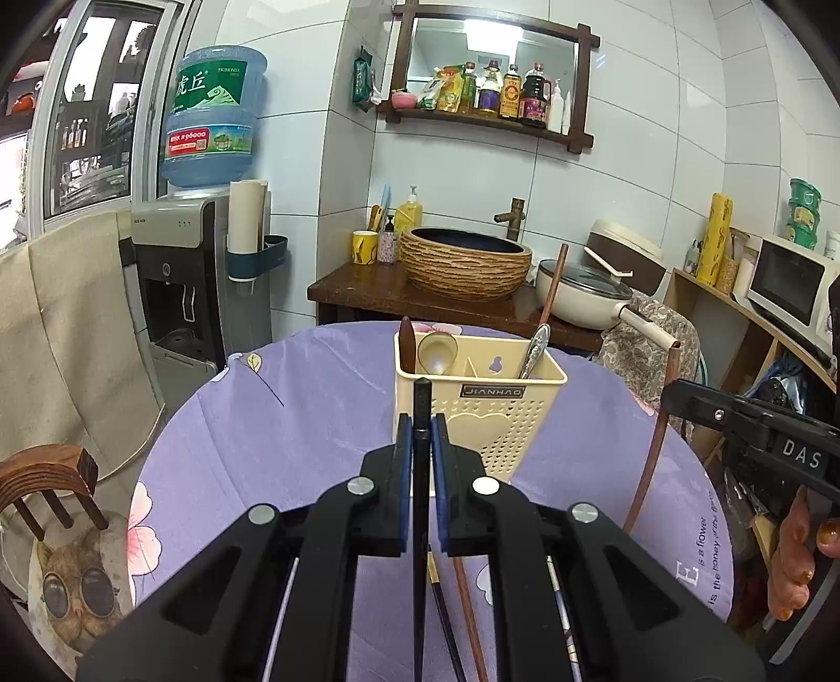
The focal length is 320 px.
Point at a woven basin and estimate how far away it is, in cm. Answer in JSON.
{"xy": [468, 266], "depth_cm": 75.2}
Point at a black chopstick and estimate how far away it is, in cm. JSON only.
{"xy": [439, 590], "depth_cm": 20.8}
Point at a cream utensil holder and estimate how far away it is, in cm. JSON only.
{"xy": [494, 413], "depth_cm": 25.4}
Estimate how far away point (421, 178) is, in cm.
106.3
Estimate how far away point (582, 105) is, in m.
0.802
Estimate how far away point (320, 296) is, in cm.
81.4
